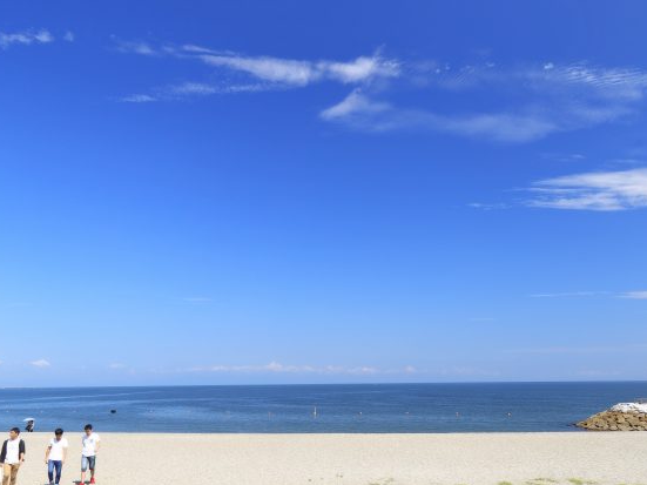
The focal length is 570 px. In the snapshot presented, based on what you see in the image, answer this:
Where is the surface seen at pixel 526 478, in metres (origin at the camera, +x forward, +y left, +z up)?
(19.99, -7.38, -8.59)

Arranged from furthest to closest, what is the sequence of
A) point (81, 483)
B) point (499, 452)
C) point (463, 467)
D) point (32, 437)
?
point (32, 437)
point (499, 452)
point (463, 467)
point (81, 483)

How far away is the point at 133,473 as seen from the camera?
22370mm

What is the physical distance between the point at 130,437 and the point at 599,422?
49.8 metres

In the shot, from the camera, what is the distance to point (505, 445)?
3066cm

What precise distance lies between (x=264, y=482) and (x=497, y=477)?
8546 millimetres

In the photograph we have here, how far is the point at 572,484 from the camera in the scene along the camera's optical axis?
61.0 ft

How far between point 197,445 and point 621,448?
2358cm

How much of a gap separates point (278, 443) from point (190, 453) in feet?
21.3

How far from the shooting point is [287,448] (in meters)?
31.9

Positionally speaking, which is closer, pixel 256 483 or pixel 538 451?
pixel 256 483

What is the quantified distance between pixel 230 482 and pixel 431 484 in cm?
725

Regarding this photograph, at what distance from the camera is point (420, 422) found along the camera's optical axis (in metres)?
72.4

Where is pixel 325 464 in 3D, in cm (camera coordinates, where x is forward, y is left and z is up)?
(2486, -14, -981)

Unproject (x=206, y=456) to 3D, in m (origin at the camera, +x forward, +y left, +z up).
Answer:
(28.58, 5.80, -10.71)

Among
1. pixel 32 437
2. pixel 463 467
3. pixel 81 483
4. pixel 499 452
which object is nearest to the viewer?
pixel 81 483

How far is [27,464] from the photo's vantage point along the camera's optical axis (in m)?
25.1

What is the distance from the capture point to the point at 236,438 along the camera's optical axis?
1519 inches

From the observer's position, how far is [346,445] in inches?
1279

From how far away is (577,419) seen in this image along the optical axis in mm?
74134

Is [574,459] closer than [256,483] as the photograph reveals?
No

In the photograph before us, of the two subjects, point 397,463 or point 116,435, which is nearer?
point 397,463

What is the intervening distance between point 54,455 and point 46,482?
2.26 metres
